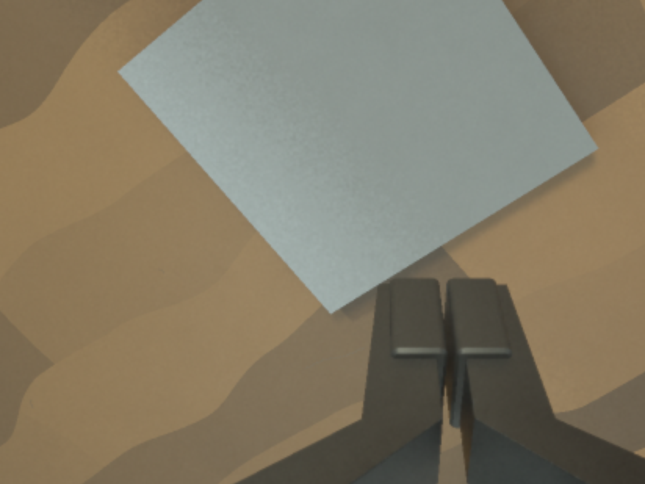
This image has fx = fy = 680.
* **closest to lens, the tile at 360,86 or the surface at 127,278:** The tile at 360,86.
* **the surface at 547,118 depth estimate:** 200 millimeters.
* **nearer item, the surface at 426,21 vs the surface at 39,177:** The surface at 426,21.
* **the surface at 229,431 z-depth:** 285 millimeters.
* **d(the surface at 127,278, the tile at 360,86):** 116 millimeters.
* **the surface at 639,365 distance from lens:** 244 millimeters.
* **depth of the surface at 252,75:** 208 millimeters.
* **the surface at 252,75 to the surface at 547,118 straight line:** 91 millimeters.
